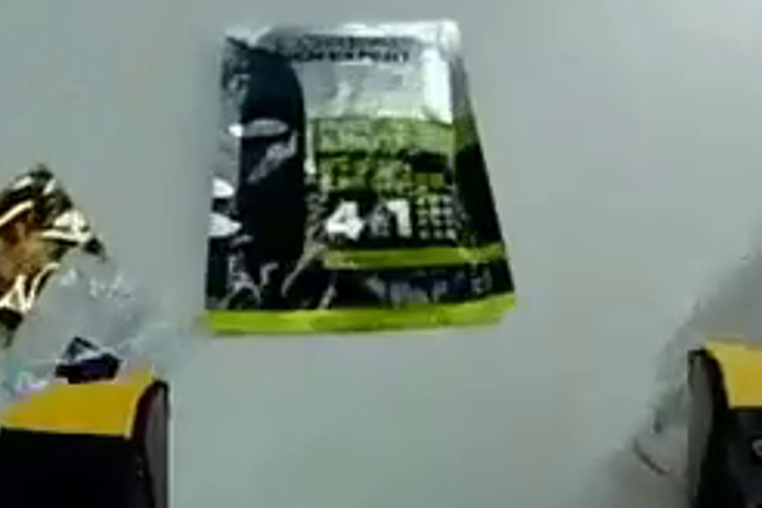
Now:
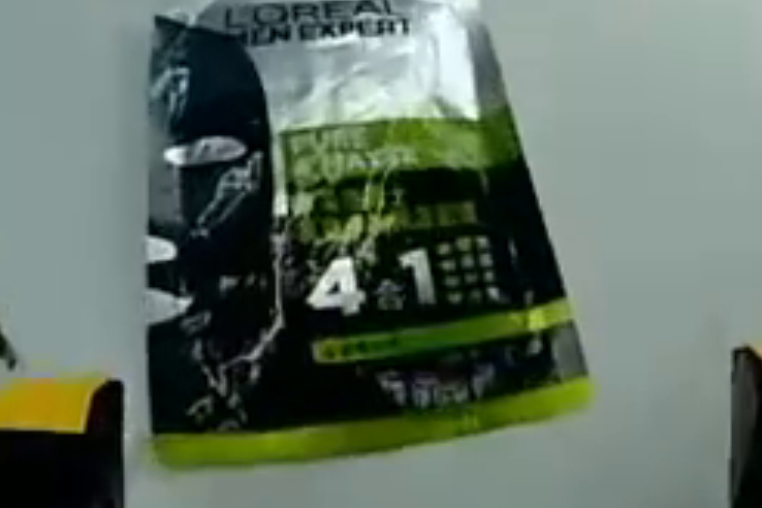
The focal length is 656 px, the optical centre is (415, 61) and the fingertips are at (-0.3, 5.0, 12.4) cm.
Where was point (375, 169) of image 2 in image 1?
[376, 148]
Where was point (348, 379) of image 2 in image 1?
[348, 283]
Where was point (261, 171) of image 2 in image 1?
[297, 143]
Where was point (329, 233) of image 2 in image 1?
[342, 186]
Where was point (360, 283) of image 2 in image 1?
[360, 218]
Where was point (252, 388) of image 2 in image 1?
[282, 288]
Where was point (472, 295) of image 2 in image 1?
[436, 234]
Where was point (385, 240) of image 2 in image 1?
[380, 192]
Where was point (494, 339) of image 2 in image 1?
[448, 264]
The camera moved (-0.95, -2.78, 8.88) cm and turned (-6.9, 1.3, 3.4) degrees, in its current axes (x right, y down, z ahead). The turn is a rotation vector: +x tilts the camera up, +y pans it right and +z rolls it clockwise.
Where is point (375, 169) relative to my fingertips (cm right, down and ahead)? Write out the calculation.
Same point in image 1: (376, 148)
Lens distortion: small
Corrected for the turn = (376, 148) rotated by (6.9, -1.3, -3.4) degrees = (364, 71)
Parallax in y = 71 - 169 = -98 px
Pixels from centre = 71 - 61 = 10 px
Depth = (focal length × move down - pixels from centre × move ahead) / parallax = (656 × (-2.78) - 10 × 8.88) / (-98) = (-1823.68 - 88.8) / (-98) = -1912.48 / (-98) = 19.5 cm
Right of the camera = (x - centre x) × depth / focal length = (375 - 415) × 19.5 / 656 = -1.2 cm
Down from the camera = (y - centre y) × depth / focal length = (169 - 61) × 19.5 / 656 = 3.2 cm
From the fingertips = (right, down, depth) - fingertips = (-1.2, 3.2, 19.5) - (-0.3, 5.0, 12.4) = (-0.9, -1.8, 7.1) cm
Between the fingers? no
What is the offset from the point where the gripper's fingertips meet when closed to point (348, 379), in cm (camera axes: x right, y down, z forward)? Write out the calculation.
Same point in image 1: (348, 283)
Lens distortion: too large to triangulate
Depth by eye ≈ 15.7 cm
Right of the camera ≈ -1.8 cm
Down from the camera ≈ 8.3 cm
From the fingertips = (right, down, depth) - fingertips = (-1.8, 8.3, 15.7) - (-0.3, 5.0, 12.4) = (-1.5, 3.3, 3.3) cm
Between the fingers? no
